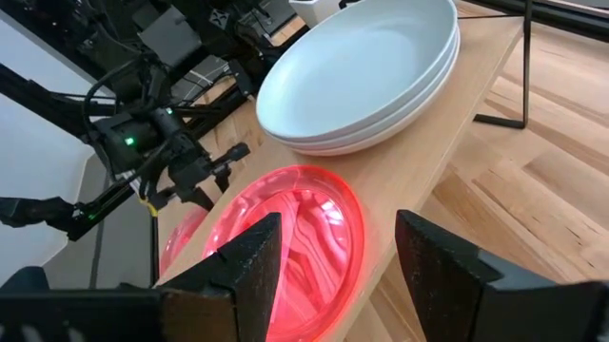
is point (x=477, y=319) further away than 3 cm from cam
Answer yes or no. yes
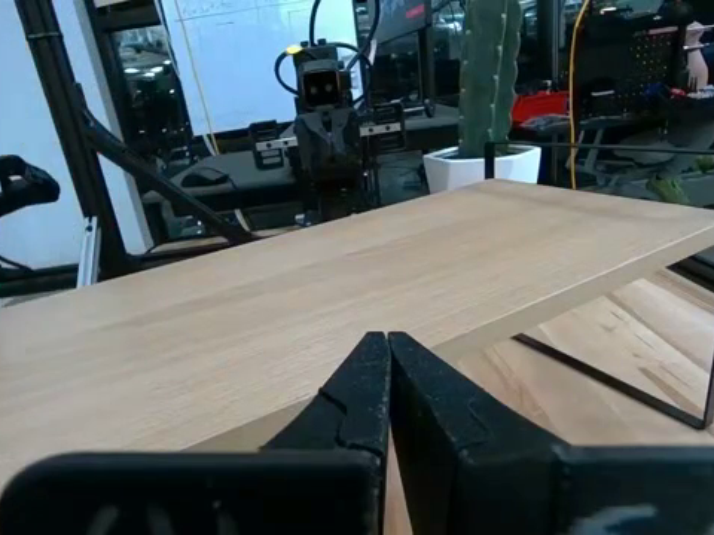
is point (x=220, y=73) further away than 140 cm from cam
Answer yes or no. yes
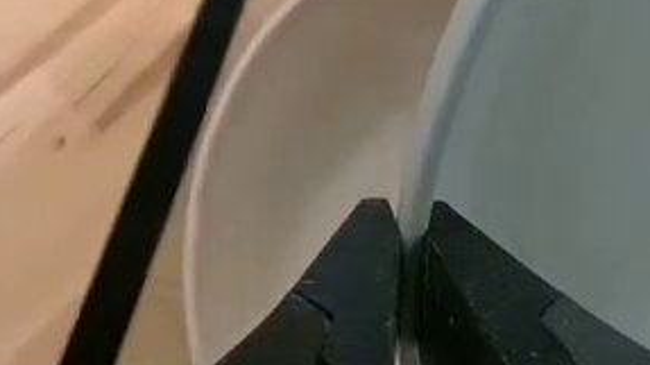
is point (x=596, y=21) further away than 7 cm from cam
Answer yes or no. yes
